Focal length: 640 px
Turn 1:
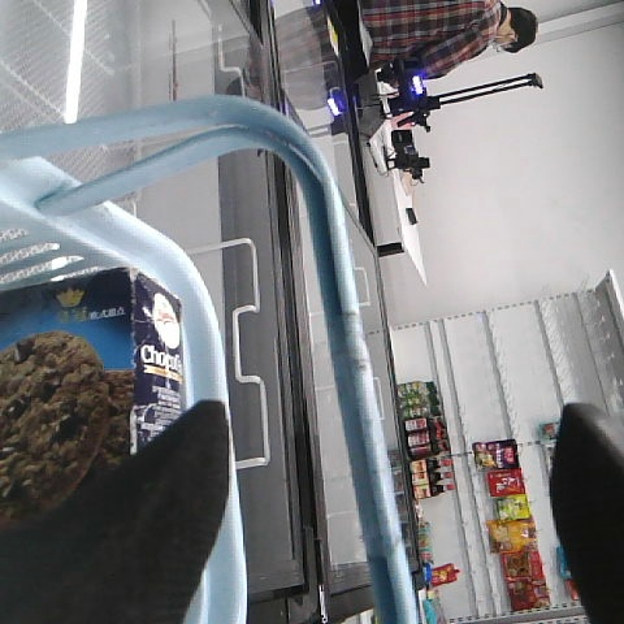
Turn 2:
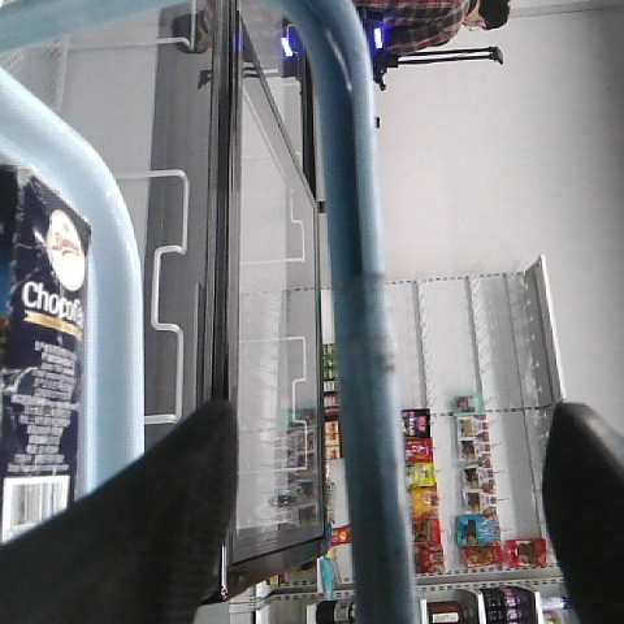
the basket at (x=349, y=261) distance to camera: 10.1 cm
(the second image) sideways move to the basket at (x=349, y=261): 0.9 cm to the left
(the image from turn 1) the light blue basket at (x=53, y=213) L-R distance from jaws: 12.3 cm to the left
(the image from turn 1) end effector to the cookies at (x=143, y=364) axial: 11.6 cm
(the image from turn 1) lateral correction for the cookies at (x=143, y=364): Left
